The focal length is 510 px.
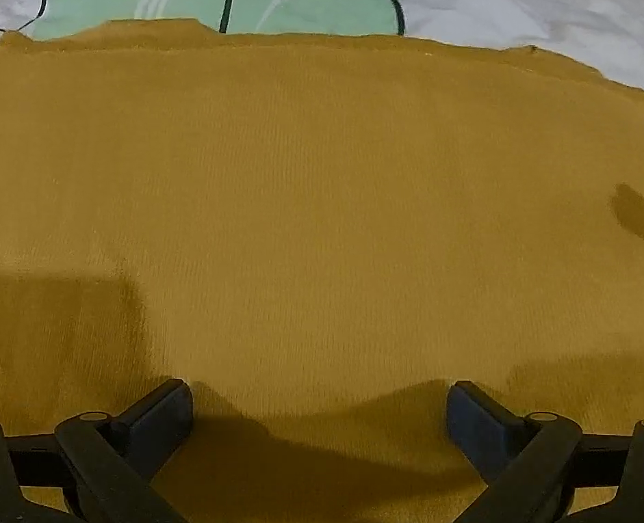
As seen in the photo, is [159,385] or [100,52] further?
[100,52]

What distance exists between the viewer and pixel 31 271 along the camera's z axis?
0.148m

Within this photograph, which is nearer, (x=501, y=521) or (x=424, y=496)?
(x=501, y=521)

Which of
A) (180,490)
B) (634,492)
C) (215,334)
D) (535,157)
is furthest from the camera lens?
(535,157)

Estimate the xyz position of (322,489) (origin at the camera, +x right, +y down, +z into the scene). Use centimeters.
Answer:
(0.0, 6.0, 12.5)

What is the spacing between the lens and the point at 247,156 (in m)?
0.184

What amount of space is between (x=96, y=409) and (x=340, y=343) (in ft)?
0.240

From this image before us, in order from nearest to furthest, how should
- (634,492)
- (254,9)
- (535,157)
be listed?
(634,492)
(535,157)
(254,9)

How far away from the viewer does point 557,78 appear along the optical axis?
0.238 m

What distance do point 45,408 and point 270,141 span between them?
12.3 cm

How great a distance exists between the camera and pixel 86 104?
0.194 metres

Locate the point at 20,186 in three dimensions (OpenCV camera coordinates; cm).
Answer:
(-11.1, -2.8, 16.4)

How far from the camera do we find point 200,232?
16.3cm

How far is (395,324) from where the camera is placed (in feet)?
0.502

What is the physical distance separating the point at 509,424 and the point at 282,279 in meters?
0.082

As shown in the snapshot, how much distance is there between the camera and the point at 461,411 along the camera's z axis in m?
0.125

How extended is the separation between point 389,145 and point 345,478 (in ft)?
0.408

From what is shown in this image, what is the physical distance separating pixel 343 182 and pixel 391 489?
0.346 feet

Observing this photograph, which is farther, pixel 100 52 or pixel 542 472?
pixel 100 52

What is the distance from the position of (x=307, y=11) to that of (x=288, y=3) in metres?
0.013

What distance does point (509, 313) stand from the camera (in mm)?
158

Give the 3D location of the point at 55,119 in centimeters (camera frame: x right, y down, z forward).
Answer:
(-11.1, -5.9, 18.6)

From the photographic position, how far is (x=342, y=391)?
140 millimetres
